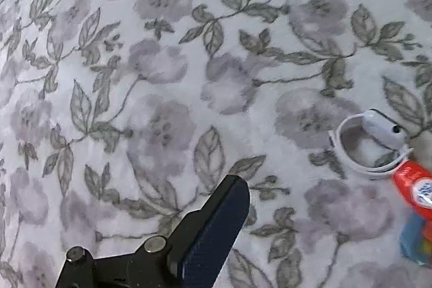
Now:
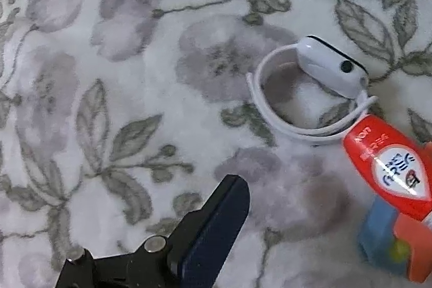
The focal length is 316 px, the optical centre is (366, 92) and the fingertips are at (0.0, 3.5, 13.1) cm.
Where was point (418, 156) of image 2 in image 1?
out of view
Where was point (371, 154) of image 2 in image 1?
[410, 183]
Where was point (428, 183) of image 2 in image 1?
out of view
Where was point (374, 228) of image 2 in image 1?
[410, 233]
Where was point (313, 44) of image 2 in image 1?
[374, 114]
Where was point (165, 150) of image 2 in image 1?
[269, 179]
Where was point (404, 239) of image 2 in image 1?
[430, 239]
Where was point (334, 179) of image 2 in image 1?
[384, 201]
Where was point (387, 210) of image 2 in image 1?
[419, 220]
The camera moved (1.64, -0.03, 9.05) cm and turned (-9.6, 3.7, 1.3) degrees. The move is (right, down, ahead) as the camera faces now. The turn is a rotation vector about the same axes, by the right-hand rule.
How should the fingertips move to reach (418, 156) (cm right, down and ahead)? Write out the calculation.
In image 1: out of view, so can't triangulate
Estimated depth: about 13.6 cm
Right of the camera = (x - centre x) * depth / focal length = (418 - 366) * 13.6 / 316 = 2.2 cm
Down from the camera = (y - centre y) * depth / focal length = (156 - 92) * 13.6 / 316 = 2.8 cm
Offset = (right, down, depth) - fingertips = (2.2, 2.8, 13.6) - (0.0, 3.5, 13.1) = (2.2, -0.7, 0.5) cm
Would the fingertips close on that exact spot? maybe
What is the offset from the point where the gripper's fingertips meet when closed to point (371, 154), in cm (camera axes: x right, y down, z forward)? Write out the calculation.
In image 1: (410, 183)
Lens distortion: too large to triangulate
Estimated depth: about 13.8 cm
Right of the camera = (x - centre x) * depth / focal length = (371 - 366) * 13.8 / 316 = 0.2 cm
Down from the camera = (y - centre y) * depth / focal length = (154 - 92) * 13.8 / 316 = 2.7 cm
Offset = (right, down, depth) - fingertips = (0.2, 2.7, 13.8) - (0.0, 3.5, 13.1) = (0.2, -0.8, 0.7) cm
Would the fingertips close on that exact spot? maybe
